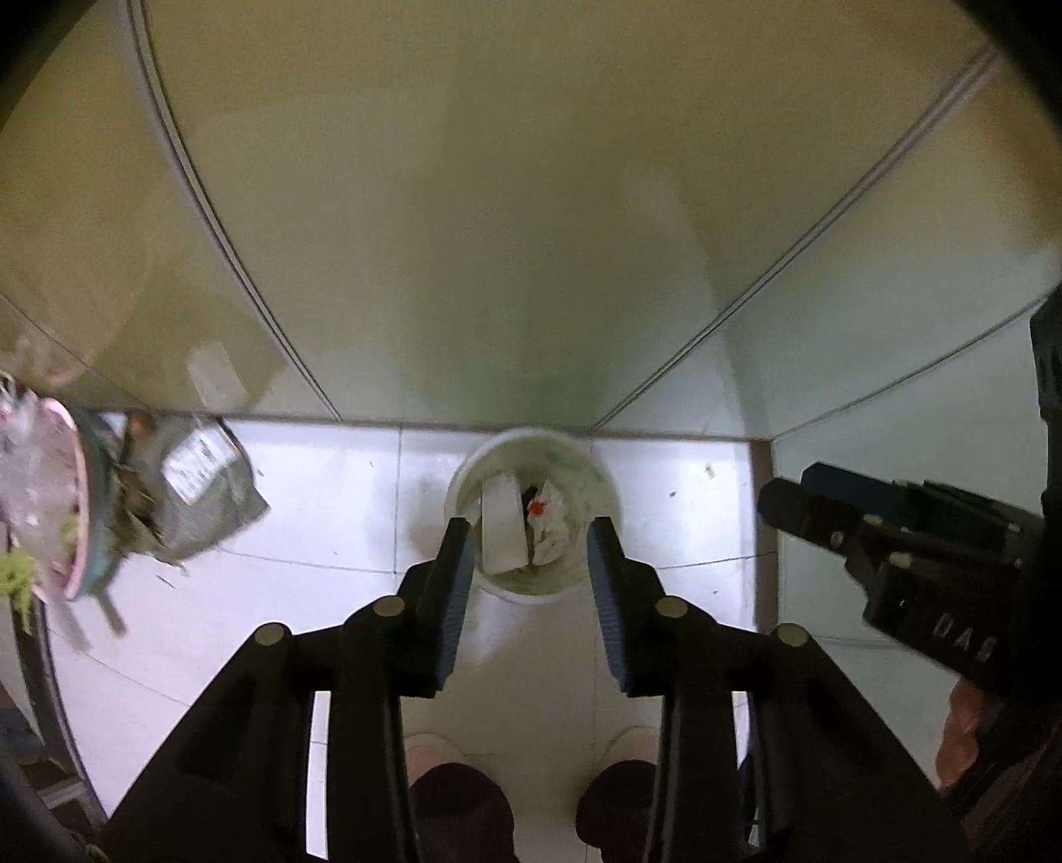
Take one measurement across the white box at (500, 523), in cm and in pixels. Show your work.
Physical size ≈ 5.3 cm
Endpoints: (481, 526), (524, 521)
Apparent size = √((524 − 481)² + (526 − 521)²) = 43 px
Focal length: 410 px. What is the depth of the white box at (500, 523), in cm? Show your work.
Distance = focal length × physical size ÷ apparent size = 410 × 5.3 ÷ 43 = 50.5 cm
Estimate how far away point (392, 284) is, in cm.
24.0
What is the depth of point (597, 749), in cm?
47.9
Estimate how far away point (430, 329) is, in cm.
29.9
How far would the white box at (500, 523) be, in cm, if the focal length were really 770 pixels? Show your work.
Distance = focal length × physical size ÷ apparent size = 770 × 5.3 ÷ 43 = 94.9 cm
